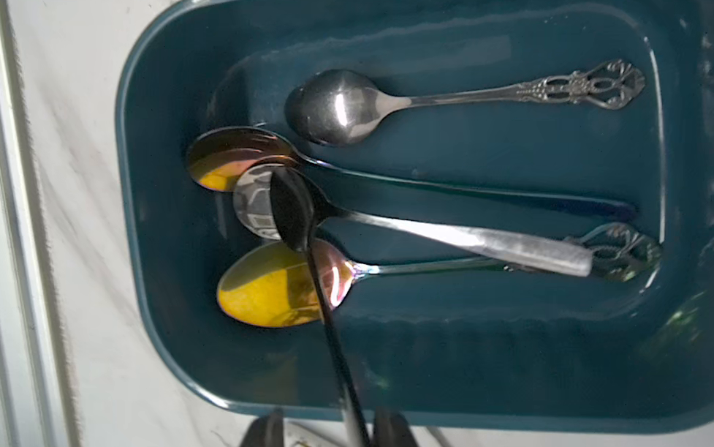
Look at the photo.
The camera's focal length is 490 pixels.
The vector from pixel (x=346, y=159) to the slim black metal spoon located at (x=292, y=211) has a length of 37 millimeters.
The range from the camera to the slim black metal spoon located at (x=292, y=211) is 242 millimeters.
The distance between the camera and pixel (x=408, y=137) comes out to 240 millimeters.
From where the picture was taken, pixel (x=47, y=176) is about 289 millimeters away.
